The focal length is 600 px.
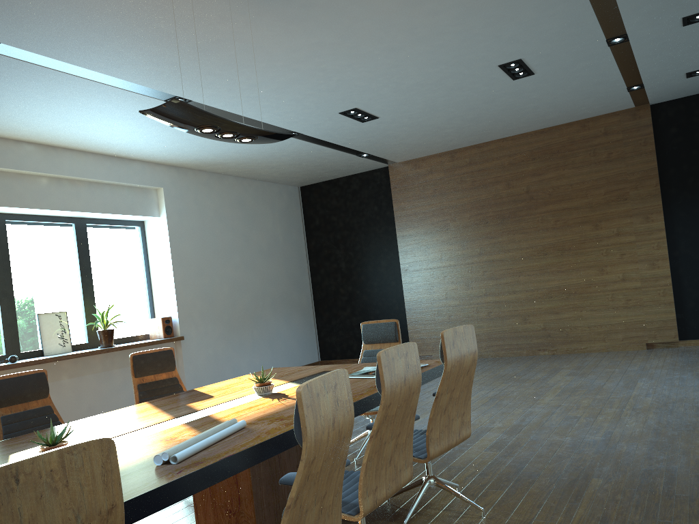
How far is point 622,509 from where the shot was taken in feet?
11.2

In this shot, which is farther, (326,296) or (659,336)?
(326,296)

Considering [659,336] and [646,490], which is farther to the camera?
[659,336]

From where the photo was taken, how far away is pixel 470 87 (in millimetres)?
7362

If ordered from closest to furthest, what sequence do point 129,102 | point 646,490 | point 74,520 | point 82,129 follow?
point 74,520 → point 646,490 → point 129,102 → point 82,129

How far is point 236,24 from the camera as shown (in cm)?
500

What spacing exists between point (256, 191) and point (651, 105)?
22.1ft

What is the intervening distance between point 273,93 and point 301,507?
18.5 feet

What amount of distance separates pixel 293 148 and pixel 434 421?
6658 millimetres

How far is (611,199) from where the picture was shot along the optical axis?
31.0ft

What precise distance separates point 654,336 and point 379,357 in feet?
26.3

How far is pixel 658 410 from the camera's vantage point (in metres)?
5.53

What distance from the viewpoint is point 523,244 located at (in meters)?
10.2

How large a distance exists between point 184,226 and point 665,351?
7570mm

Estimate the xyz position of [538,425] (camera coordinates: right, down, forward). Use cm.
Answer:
(172, 123, 550)

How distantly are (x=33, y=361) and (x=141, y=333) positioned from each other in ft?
7.25

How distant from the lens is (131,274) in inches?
363

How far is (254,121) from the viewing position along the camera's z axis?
769cm

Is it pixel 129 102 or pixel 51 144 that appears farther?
pixel 51 144

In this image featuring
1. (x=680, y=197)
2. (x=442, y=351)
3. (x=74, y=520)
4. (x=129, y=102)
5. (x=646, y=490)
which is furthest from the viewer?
(x=680, y=197)

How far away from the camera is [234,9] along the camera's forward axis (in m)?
4.75

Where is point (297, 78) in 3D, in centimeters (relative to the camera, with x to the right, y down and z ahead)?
(-55, -223, 638)

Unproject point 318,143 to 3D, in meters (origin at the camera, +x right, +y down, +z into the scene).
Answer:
(-0.47, -2.22, 9.18)
